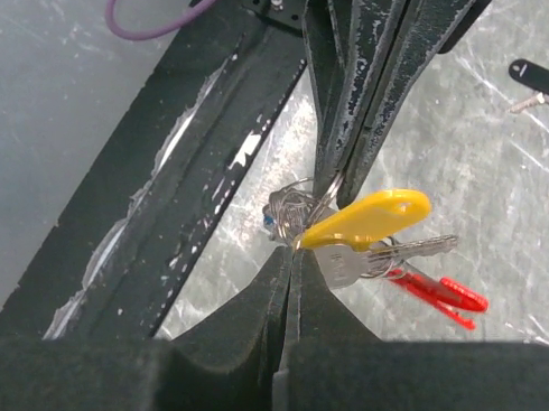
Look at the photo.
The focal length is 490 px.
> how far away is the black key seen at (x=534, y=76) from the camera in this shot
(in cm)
Roughly 42.4 centimeters from the viewpoint.
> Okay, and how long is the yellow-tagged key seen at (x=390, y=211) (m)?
I'd put the yellow-tagged key seen at (x=390, y=211) at 0.036 meters.
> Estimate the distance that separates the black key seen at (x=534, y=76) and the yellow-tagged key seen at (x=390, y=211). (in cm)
Just about 34.2 centimeters.
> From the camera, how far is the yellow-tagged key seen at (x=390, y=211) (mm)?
Depth: 149 millimeters.
